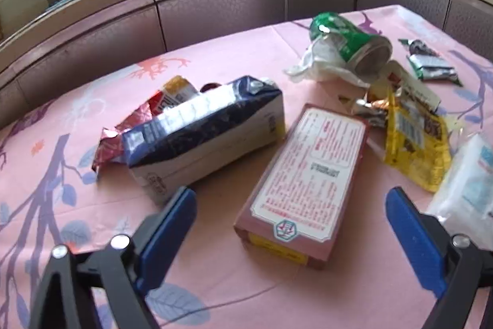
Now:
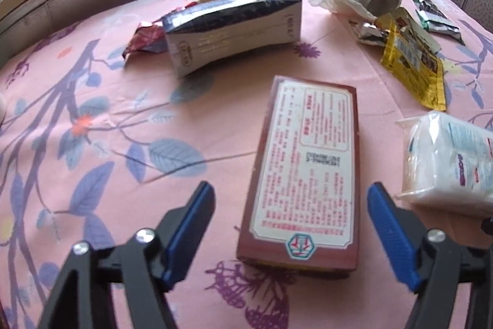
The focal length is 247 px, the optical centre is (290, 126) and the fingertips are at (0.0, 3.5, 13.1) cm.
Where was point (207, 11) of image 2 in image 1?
[172, 129]
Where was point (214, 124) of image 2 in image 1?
[207, 264]
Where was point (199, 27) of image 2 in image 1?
[165, 154]
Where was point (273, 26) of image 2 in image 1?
[252, 130]
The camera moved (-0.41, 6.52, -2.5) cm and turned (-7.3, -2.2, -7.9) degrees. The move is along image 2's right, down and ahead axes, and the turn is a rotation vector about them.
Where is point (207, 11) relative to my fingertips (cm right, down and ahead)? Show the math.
Same point in image 1: (172, 129)
Lens distortion: too large to triangulate
Depth by eye ≈ 17.6 cm
Right of the camera ≈ -6.6 cm
Down from the camera ≈ -9.3 cm
Offset = (right, down, depth) - fingertips = (-6.6, -9.3, 17.6) - (0.0, 3.5, 13.1) = (-6.6, -12.8, 4.5) cm
Between the fingers? no
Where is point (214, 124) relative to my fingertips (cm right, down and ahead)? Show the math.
Same point in image 1: (207, 264)
Lens distortion: too large to triangulate
Depth by eye ≈ 17.3 cm
Right of the camera ≈ -5.5 cm
Down from the camera ≈ -0.2 cm
Offset = (right, down, depth) - fingertips = (-5.5, -0.2, 17.3) - (0.0, 3.5, 13.1) = (-5.5, -3.7, 4.2) cm
Between the fingers? no
